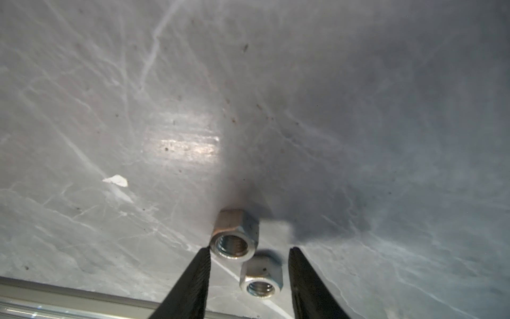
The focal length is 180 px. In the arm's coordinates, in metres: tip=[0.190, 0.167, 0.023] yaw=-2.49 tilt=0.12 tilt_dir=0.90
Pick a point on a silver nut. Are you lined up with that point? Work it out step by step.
Silver nut: pixel (234, 237)
Spot straight below the gripper: (247, 257)
Gap right in the picture: about -0.008 m
Gap up in the picture: about 0.008 m
Picture right, in the arm's axes = (cos(yaw), sin(yaw)) = (cos(-2.49), sin(-2.49)) = (-0.795, -0.606)
Picture up, in the arm's axes = (-sin(yaw), cos(yaw)) = (0.606, -0.795)
Move = gap right * picture right + gap up * picture up = -0.008 * (-0.795, -0.606) + 0.008 * (0.606, -0.795) = (0.011, -0.002) m
Target = tip + move = (0.190, 0.167) + (0.011, -0.002) = (0.201, 0.165) m
Length of the move = sqrt(0.011^2 + (-0.002)^2) = 0.011 m
Lined up (within 0.02 m)? 0.011 < 0.02, so yes
